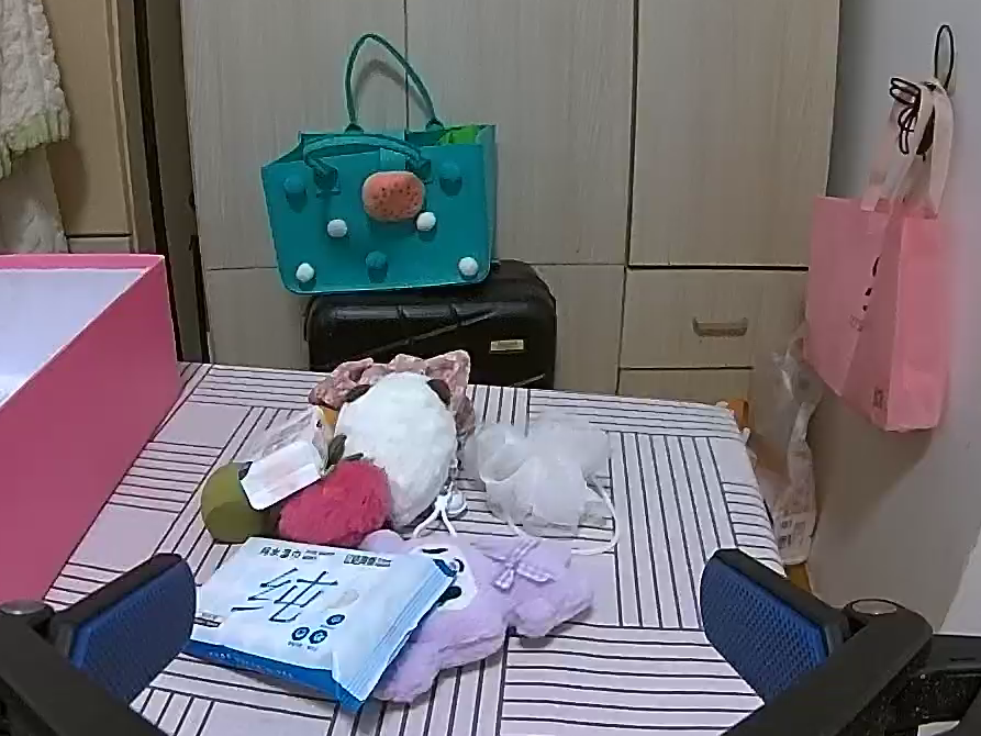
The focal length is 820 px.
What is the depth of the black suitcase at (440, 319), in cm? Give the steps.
True span ≈ 35.2 cm
Endpoints: (305, 312), (556, 326)
Span in pixels = √((556 - 305)² + (326 - 312)²) = 251 px
Distance from the camera = focal length × true span / span in pixels = 820 × 35.2 / 251 = 115.0 cm
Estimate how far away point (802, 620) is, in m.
0.097
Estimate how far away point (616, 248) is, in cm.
131.6
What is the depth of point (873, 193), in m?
1.007
